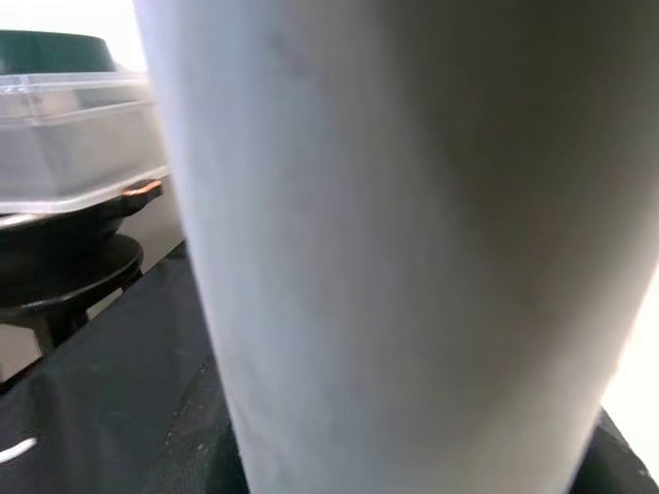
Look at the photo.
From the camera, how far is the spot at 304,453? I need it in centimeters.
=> Approx. 6.2 centimeters
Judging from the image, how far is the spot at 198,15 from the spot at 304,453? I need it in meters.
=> Approx. 0.060 meters
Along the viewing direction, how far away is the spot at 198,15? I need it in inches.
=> Approx. 1.8 inches
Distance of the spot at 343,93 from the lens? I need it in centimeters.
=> Approx. 4.4 centimeters
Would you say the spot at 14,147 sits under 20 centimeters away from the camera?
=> No
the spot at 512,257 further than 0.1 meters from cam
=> No
